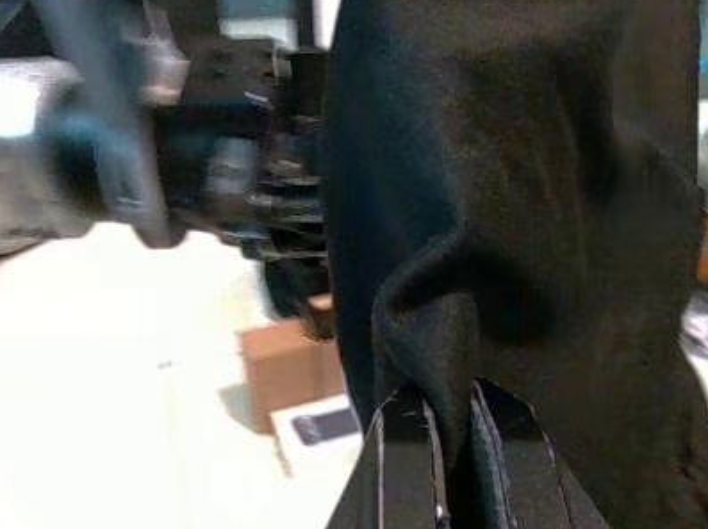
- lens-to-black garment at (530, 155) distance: 12 cm
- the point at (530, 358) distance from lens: 12 cm
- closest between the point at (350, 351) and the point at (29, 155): the point at (350, 351)
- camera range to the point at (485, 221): 11 cm
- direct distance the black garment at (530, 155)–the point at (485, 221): 2 cm
